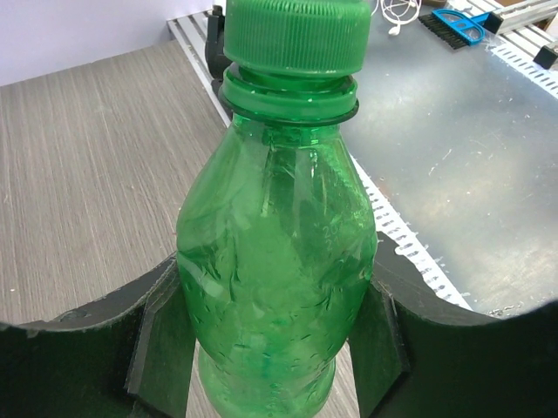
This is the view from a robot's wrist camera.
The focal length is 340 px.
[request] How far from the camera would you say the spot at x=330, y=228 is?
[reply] That's 0.089 m.
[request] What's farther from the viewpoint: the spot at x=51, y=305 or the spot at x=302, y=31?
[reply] Farther: the spot at x=51, y=305
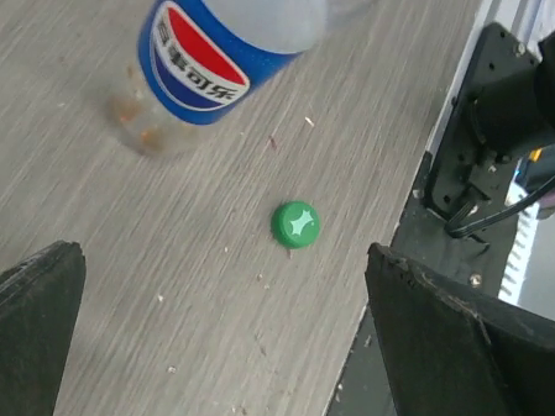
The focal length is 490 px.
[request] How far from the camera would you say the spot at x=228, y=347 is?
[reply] That's 0.284 m.
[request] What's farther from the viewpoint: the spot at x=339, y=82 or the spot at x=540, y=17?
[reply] Farther: the spot at x=540, y=17
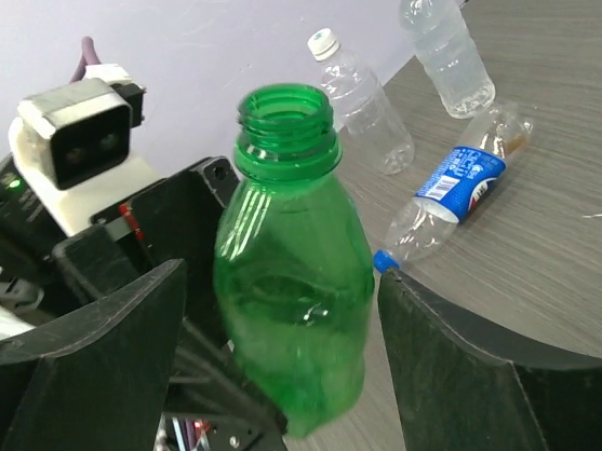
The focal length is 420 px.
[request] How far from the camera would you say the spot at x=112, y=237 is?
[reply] That's 0.189 m.
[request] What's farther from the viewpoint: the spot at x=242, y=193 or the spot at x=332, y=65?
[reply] Farther: the spot at x=332, y=65
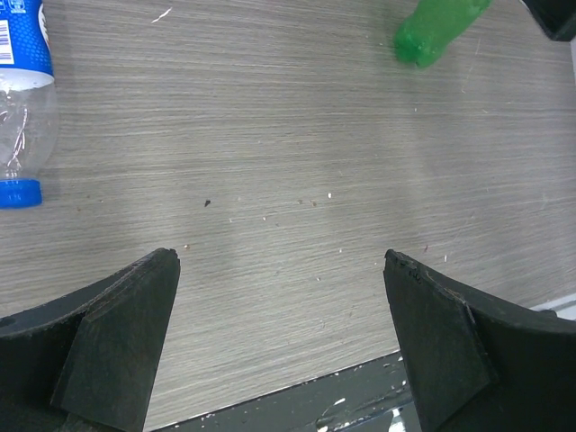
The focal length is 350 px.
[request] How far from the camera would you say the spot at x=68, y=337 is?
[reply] That's 0.074 m.
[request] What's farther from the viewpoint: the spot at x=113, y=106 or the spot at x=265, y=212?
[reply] Farther: the spot at x=265, y=212
